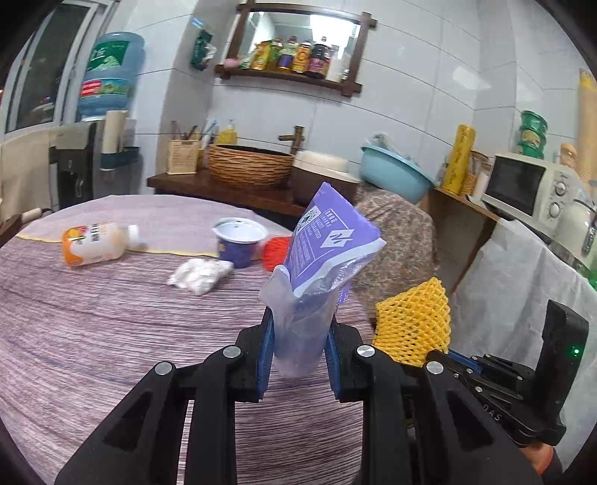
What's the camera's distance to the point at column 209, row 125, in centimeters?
106.4
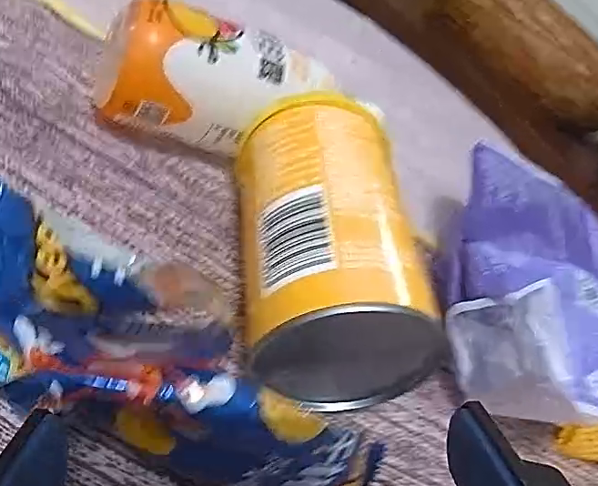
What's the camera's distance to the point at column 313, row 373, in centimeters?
19.2
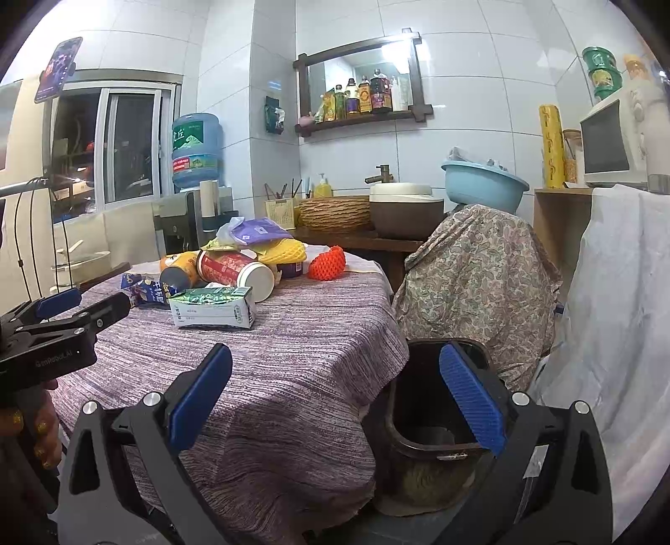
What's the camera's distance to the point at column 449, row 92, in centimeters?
94.1
